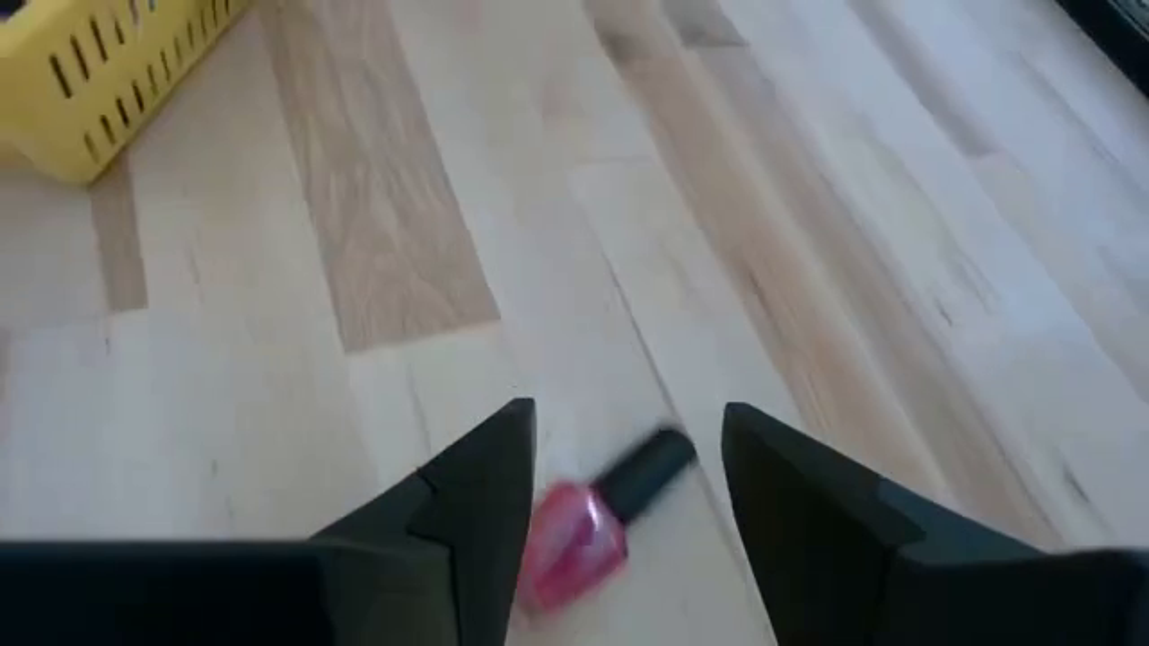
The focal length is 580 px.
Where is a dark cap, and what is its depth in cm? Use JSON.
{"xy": [645, 471], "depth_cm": 16.8}
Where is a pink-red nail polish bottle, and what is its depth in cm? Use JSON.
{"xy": [571, 532], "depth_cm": 14.5}
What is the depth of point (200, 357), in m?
0.15
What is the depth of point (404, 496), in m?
0.07
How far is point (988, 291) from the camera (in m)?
0.25
